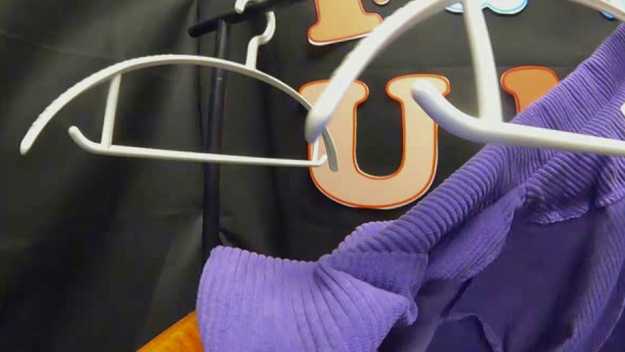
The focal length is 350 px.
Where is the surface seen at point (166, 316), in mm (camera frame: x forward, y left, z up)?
(668, 309, -373)

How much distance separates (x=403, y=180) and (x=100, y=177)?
58.8cm

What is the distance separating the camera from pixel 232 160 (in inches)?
10.80

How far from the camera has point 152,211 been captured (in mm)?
665

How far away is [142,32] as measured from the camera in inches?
24.30

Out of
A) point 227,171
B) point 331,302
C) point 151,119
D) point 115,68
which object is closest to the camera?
point 331,302

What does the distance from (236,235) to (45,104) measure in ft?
1.78

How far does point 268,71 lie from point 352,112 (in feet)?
0.76

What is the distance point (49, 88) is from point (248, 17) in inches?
14.97

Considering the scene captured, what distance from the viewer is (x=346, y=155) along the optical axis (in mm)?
717

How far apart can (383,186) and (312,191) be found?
16.5cm

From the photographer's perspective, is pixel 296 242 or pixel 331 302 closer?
pixel 331 302

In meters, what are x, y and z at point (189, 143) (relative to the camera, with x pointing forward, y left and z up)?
(0.766, 0.289, 0.083)

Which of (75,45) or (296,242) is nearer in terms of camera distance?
(75,45)

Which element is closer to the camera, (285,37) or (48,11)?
(48,11)

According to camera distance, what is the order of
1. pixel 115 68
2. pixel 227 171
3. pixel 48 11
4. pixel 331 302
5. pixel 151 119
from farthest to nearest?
pixel 227 171 → pixel 151 119 → pixel 48 11 → pixel 115 68 → pixel 331 302

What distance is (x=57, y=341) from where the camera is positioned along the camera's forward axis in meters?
0.43

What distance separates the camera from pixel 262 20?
742 millimetres

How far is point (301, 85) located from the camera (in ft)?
2.42

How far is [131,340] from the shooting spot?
23.10 inches

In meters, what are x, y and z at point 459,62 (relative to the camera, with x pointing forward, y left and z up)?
(0.616, -0.306, 0.244)

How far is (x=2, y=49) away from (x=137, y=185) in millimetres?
397

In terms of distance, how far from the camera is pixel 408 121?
666 millimetres
